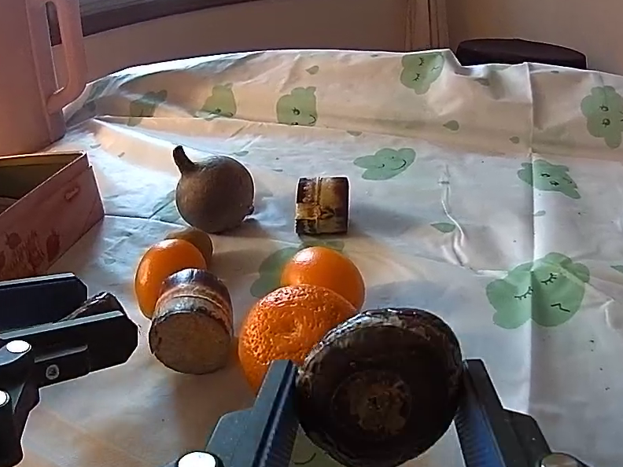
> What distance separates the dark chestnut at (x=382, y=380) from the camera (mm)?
~104 mm
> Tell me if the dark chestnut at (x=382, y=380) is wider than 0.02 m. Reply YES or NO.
YES
